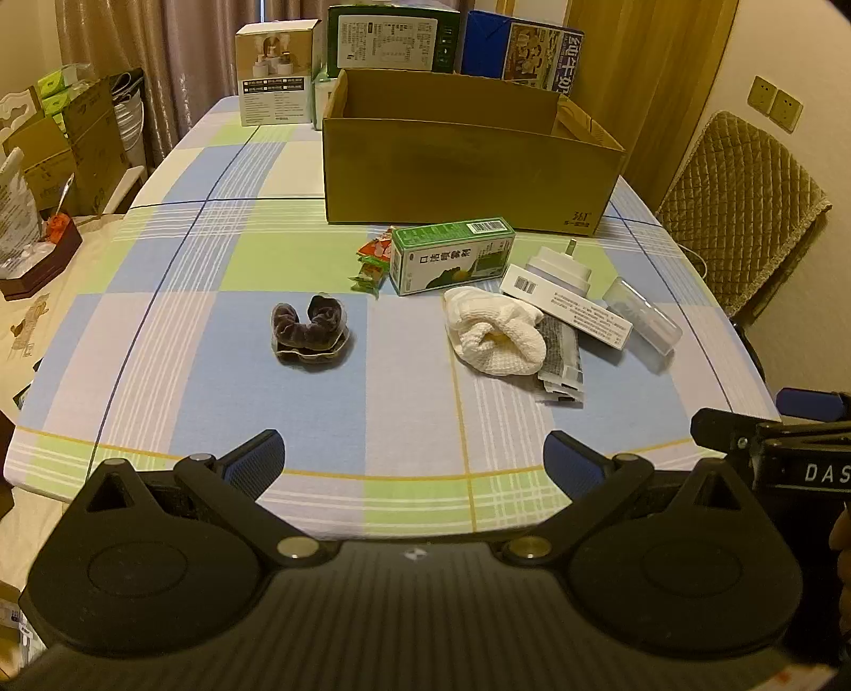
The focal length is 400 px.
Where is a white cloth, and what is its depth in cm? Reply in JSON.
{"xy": [492, 329], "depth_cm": 29.3}
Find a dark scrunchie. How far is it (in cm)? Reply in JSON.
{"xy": [326, 315], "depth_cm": 29.9}
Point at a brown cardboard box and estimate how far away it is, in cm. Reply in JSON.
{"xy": [418, 147], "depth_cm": 36.3}
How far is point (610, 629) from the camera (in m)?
0.038
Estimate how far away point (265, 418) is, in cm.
27.4
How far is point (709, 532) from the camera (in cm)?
5.1
